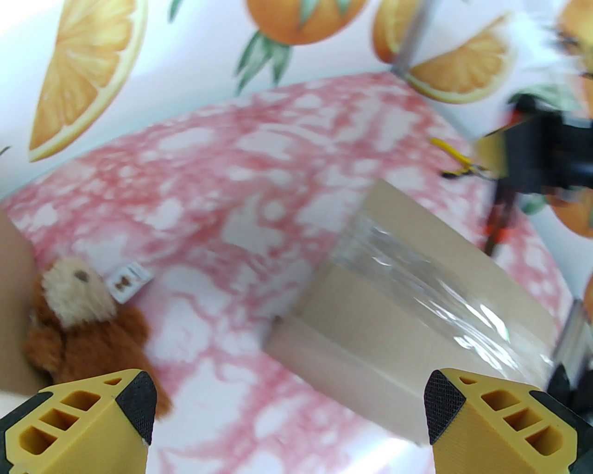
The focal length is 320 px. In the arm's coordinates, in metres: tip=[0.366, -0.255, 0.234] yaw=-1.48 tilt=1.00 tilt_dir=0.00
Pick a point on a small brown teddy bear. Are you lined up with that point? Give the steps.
Small brown teddy bear: pixel (78, 320)
Going straight down, the gripper lands at: (242, 395)
Offset right in the image ≈ -0.145 m
Offset up in the image ≈ 0.043 m
Image right, in the arm's axes = (cos(yaw), sin(yaw)) = (cos(-1.48), sin(-1.48)) = (0.091, -0.996)
Image up, in the arm's axes = (-sin(yaw), cos(yaw)) = (0.996, 0.091)
Move = offset right × image right + offset up × image up = -0.145 × (0.091, -0.996) + 0.043 × (0.996, 0.091) = (0.030, 0.148) m
Target = tip + move = (0.366, -0.255) + (0.030, 0.148) = (0.396, -0.107) m
Distance to move = √(0.030² + 0.148²) = 0.151 m
Lined up (within 0.02 m)? 0.151 ≥ 0.02, so no
